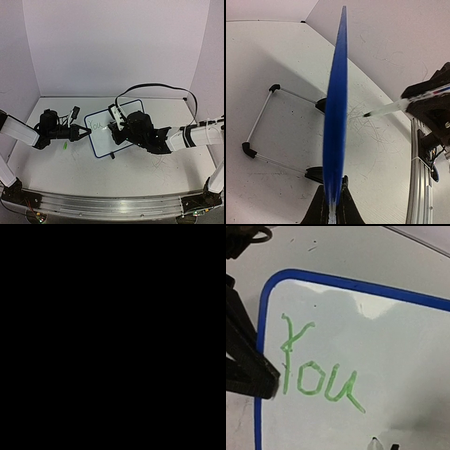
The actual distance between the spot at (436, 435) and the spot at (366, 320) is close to 8 cm.
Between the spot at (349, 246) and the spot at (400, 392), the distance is 45 cm.
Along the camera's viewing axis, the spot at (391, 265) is 49 cm out.
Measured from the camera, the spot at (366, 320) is 14 cm away.
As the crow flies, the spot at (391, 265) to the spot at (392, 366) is 39 cm.
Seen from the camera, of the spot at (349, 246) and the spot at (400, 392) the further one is the spot at (349, 246).
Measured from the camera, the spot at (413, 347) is 14 cm away.
